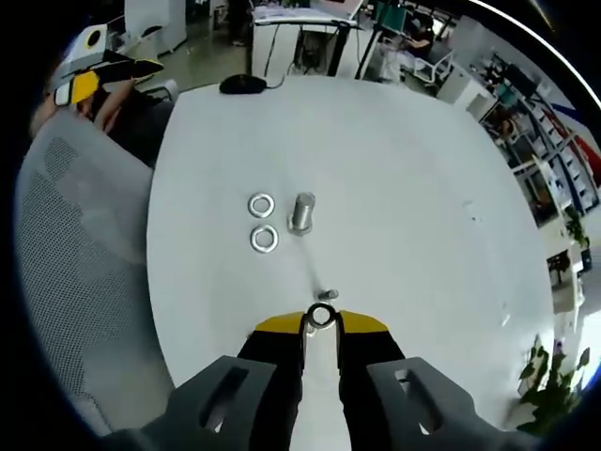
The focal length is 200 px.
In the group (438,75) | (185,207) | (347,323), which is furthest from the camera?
(438,75)

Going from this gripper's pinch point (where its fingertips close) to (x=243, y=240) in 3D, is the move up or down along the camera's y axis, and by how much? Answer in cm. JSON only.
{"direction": "up", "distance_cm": 3.6}

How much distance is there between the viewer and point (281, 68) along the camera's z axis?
1.515m

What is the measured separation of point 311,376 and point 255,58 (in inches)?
90.91

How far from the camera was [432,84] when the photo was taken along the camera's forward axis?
2.262 m

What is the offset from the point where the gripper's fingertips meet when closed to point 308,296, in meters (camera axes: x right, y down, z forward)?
(-0.016, 0.030, 0.096)

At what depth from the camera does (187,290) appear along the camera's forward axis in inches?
7.83

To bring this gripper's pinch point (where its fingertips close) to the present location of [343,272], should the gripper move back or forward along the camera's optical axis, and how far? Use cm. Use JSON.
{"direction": "forward", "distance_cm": 11.5}

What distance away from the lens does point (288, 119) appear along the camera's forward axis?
1.108ft

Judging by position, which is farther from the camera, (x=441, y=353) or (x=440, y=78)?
(x=440, y=78)

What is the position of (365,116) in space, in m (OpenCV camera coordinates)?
(0.118, -0.243, 0.386)

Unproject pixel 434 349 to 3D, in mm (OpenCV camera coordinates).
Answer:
(185, 191, 214)

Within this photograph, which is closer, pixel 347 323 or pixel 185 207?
pixel 347 323

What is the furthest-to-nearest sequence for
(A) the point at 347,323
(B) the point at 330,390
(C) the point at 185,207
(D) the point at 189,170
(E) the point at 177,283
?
1. (D) the point at 189,170
2. (C) the point at 185,207
3. (E) the point at 177,283
4. (B) the point at 330,390
5. (A) the point at 347,323

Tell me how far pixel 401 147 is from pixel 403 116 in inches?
5.71

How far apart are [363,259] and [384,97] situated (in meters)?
0.474

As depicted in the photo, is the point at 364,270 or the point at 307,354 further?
the point at 364,270

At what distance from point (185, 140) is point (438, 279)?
1.626 feet

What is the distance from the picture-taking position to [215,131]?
0.989ft

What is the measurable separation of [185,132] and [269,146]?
0.182m

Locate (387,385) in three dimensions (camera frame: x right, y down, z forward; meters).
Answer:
(0.023, 0.049, 0.042)

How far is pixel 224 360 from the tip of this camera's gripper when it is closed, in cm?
8.5

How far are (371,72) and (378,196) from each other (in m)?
2.283

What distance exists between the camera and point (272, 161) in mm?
292

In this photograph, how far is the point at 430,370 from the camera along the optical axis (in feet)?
0.146

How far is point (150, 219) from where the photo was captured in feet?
0.727

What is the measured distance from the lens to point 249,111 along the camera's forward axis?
0.334 meters
